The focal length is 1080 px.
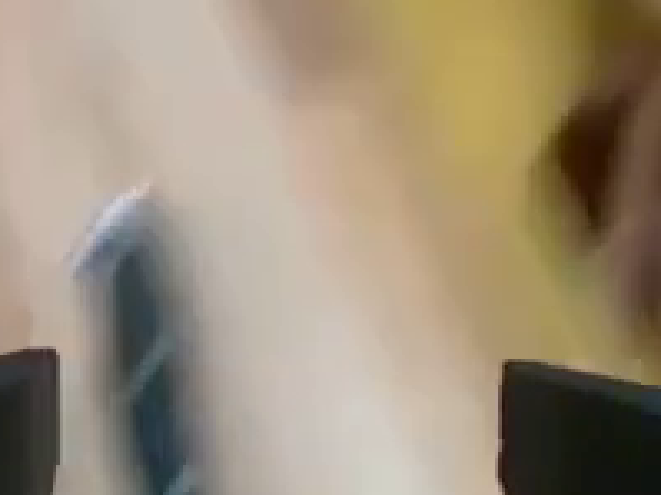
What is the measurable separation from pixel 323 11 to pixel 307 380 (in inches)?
5.04

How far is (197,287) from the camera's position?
325 mm

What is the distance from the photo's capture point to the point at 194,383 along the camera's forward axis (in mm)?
313

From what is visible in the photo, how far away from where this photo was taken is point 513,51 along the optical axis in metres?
0.361

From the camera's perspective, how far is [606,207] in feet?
1.049

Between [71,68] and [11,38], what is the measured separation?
2.4 centimetres

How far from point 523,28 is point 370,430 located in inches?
5.67

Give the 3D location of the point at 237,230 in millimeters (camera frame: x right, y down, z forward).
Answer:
(-30, -5, 333)

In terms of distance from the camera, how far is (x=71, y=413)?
0.306m

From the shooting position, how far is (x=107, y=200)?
1.091 feet

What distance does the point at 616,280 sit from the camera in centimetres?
30.9

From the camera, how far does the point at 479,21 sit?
1.192 ft

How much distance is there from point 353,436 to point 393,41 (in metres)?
0.133

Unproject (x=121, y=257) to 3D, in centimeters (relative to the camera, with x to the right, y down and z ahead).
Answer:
(-6.5, 0.3, 32.5)

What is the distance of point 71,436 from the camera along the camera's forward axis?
0.303 meters

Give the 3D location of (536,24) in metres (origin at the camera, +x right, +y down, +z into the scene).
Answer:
(0.066, -0.074, 0.365)

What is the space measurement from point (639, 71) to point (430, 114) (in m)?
0.065

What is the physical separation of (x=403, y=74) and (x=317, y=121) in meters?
0.033
